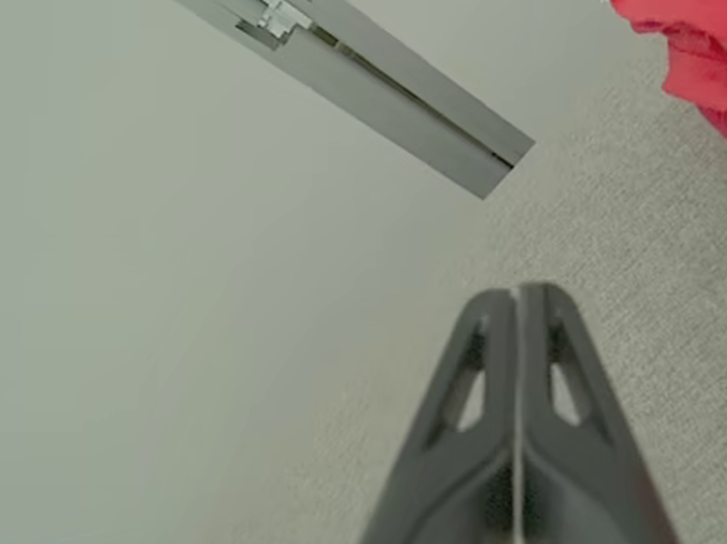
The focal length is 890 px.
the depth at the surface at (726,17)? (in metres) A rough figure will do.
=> 0.19 metres.
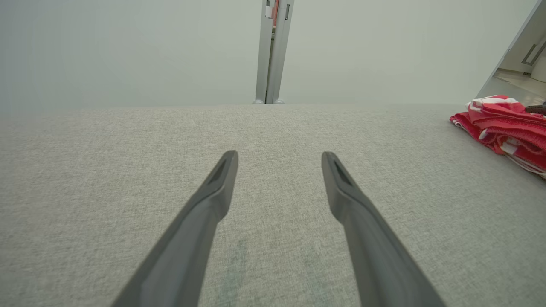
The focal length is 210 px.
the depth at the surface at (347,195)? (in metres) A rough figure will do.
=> 0.08 metres.
